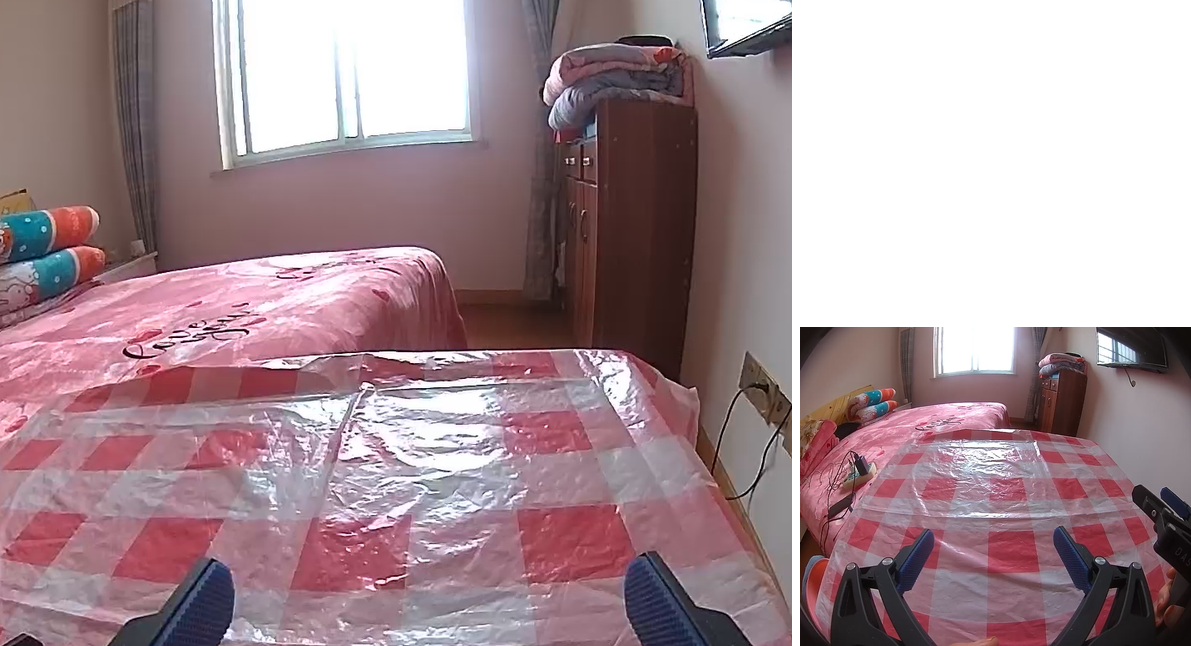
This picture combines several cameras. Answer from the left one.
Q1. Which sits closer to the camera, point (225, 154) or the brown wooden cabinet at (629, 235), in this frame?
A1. The closer one is the brown wooden cabinet at (629, 235).

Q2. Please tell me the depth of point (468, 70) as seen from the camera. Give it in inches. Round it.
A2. It's about 91 in away.

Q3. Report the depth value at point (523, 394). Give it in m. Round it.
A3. It's roughly 0.39 m from the lens.

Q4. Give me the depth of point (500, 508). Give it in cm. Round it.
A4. About 26 cm from the camera.

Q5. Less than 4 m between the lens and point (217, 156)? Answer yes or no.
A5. Yes.

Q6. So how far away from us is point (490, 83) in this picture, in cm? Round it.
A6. It's 235 cm away.

